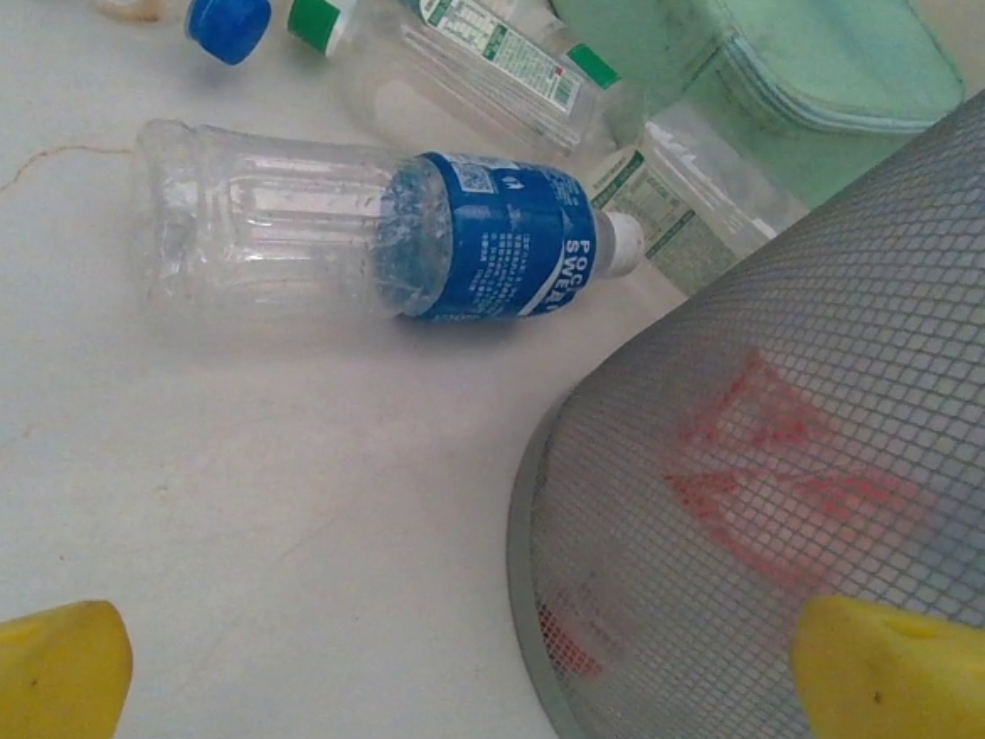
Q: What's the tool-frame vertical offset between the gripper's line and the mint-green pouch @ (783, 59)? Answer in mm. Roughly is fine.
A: 78 millimetres up
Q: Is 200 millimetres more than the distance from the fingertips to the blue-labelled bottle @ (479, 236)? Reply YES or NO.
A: YES
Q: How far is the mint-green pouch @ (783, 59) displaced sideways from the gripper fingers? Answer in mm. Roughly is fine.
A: 162 millimetres right
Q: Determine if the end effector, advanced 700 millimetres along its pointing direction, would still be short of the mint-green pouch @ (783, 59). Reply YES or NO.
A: NO
